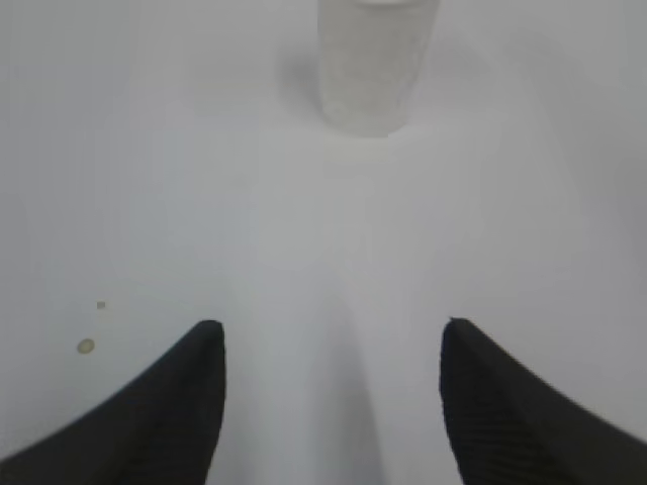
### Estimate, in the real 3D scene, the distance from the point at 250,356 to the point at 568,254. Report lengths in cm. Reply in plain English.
As the crow flies, the point at 250,356 to the point at 568,254 is 15.2 cm.

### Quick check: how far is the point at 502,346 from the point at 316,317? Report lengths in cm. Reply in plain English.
The segment joining the point at 502,346 and the point at 316,317 has a length of 7.5 cm.

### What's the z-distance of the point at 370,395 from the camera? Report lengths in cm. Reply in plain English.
The z-distance from the camera to the point at 370,395 is 18.3 cm.

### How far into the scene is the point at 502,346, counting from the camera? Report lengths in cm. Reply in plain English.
In camera coordinates, the point at 502,346 has a depth of 19.9 cm.

